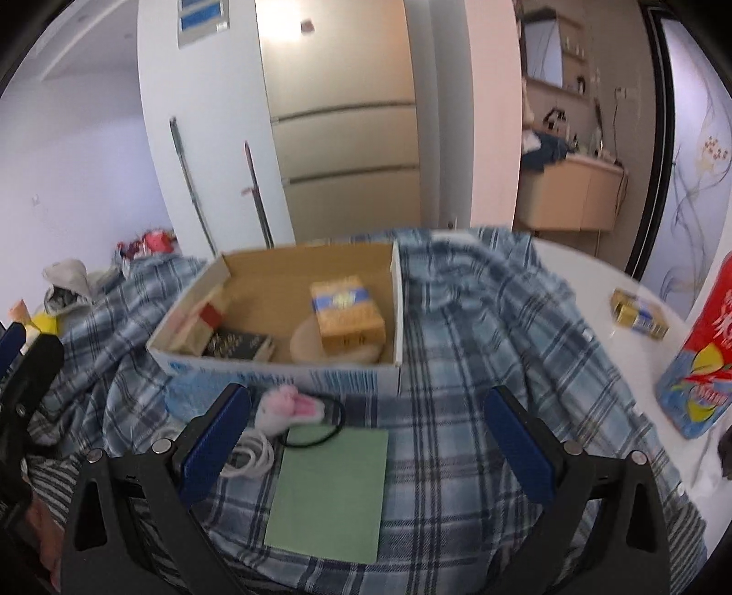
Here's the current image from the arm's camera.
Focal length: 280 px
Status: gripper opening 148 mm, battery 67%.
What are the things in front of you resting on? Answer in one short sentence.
They are resting on a rumpled blue plaid cloth spread over a white table.
How far away does the spot near (287, 407) sit from the point where this was shot?
Estimated at 17.8 centimeters.
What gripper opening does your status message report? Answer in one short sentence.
My status message reports a gripper opening of 148 mm.
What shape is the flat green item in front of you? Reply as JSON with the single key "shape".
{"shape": "rectangle"}
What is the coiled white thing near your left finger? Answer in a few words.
A white cable or cord
